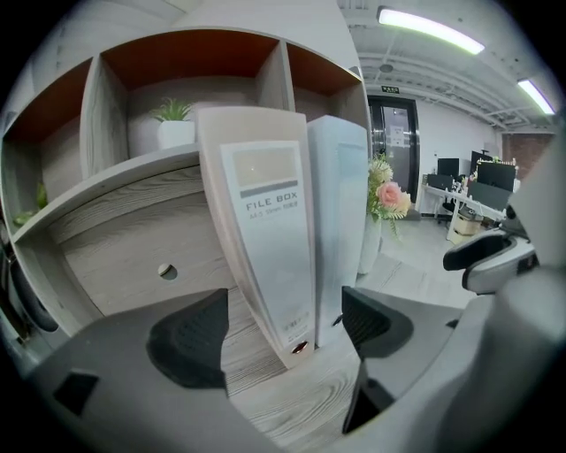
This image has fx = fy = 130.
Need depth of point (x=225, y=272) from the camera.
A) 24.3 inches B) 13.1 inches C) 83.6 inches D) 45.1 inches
B)
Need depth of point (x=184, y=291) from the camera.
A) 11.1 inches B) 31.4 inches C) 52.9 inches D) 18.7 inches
A)
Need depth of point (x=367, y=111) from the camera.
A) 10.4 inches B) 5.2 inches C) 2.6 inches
A)
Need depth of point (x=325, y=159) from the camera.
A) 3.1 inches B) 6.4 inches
A)
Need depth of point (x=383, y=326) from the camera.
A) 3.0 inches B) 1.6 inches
B)
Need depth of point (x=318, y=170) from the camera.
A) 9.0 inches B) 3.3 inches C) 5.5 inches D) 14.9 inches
B)
